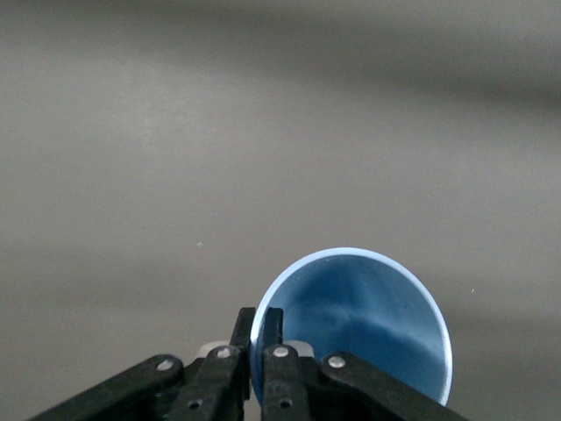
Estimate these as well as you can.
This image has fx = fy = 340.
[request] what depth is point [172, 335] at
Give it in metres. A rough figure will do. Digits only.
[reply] 0.56
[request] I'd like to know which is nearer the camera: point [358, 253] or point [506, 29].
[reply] point [358, 253]
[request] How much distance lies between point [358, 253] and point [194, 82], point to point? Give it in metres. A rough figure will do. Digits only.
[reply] 0.46
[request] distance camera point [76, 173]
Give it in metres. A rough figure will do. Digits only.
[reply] 0.54
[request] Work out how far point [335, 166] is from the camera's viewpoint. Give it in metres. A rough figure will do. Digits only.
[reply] 0.53
